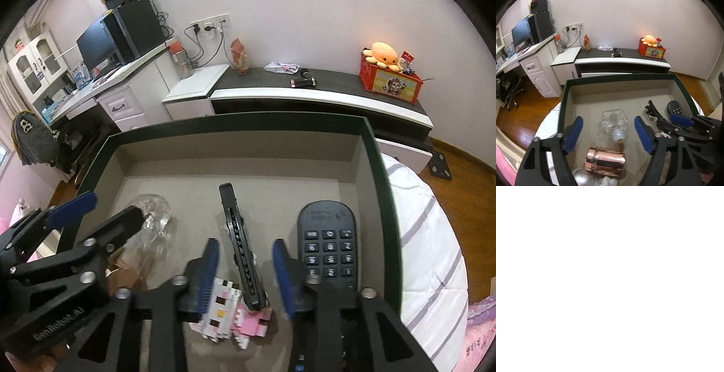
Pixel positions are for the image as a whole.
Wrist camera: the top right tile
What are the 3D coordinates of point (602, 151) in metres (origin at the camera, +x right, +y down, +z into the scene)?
(-0.007, 0.077, 0.099)

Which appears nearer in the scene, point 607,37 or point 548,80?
point 548,80

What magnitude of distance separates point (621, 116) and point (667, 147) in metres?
0.098

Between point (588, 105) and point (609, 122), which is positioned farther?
point (588, 105)

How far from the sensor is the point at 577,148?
5.19 inches

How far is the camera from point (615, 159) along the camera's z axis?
9.0cm

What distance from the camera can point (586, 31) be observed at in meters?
0.861

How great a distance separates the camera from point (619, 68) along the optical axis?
35.72 inches

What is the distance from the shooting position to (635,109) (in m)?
0.184

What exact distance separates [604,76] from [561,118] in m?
0.111

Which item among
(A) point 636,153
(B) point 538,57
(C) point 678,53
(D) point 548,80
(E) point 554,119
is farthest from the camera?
(C) point 678,53

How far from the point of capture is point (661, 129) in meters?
0.121

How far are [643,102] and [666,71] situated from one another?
104.6 cm

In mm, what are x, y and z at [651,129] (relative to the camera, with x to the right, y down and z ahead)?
(47, 38, 82)

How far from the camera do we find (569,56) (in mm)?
870

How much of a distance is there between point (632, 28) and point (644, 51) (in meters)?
0.332

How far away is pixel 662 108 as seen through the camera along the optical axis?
0.184 metres
